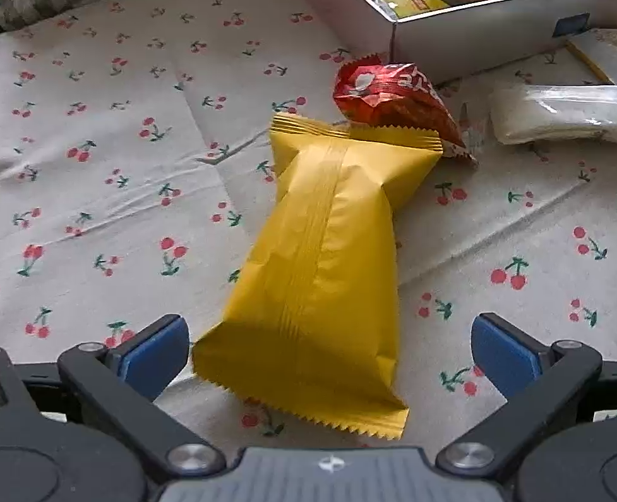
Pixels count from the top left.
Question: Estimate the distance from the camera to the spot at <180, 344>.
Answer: 5.3 inches

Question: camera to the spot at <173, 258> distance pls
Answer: 7.7 inches

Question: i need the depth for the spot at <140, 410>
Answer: 2.9 inches

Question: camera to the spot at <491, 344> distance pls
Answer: 4.9 inches

